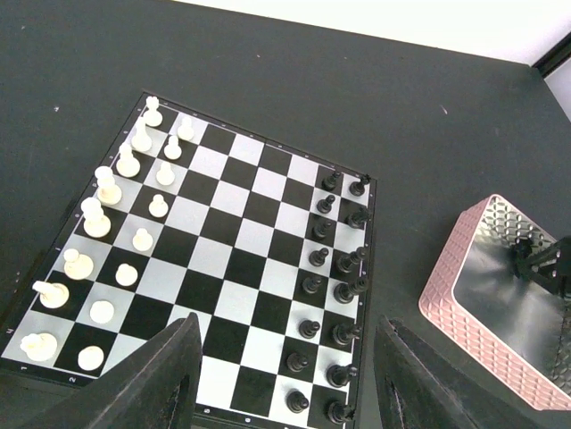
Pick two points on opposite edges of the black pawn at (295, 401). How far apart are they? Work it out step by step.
Actual size ≈ 1.6 cm
Edges: (288, 394), (303, 409)
Size in the image = √((303 − 288)² + (409 − 394)²) = 21 px
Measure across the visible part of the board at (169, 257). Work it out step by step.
Actual size ≈ 27.5 cm
Edges: (61, 229), (366, 309)
Size in the image = √((366 − 61)² + (309 − 229)²) = 315 px
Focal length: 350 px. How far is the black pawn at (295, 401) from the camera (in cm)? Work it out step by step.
Depth = focal length × actual size / size in the image = 350 × 1.6 / 21 = 26.7 cm
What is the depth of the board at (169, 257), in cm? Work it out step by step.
Depth = focal length × actual size / size in the image = 350 × 27.5 / 315 = 30.6 cm
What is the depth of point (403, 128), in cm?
49.0
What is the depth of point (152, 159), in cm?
33.0
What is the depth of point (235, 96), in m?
0.418
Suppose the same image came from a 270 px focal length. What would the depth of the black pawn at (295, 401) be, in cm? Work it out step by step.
Depth = focal length × actual size / size in the image = 270 × 1.6 / 21 = 20.6 cm
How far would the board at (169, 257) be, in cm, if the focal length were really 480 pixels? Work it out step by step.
Depth = focal length × actual size / size in the image = 480 × 27.5 / 315 = 41.9 cm
